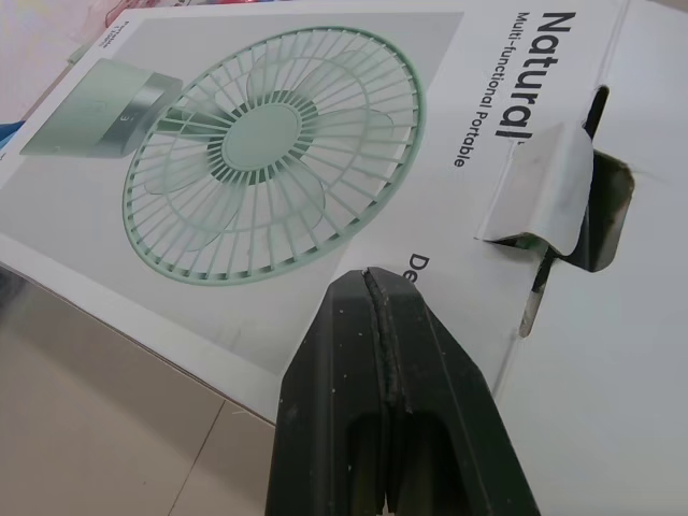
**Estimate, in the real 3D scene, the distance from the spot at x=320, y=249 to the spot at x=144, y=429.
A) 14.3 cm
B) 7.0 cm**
A

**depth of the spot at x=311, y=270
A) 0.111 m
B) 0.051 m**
A

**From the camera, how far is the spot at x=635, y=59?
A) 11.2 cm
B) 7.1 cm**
A

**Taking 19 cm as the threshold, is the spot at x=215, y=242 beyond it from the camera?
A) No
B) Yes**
A

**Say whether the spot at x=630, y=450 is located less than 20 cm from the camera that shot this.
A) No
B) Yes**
B

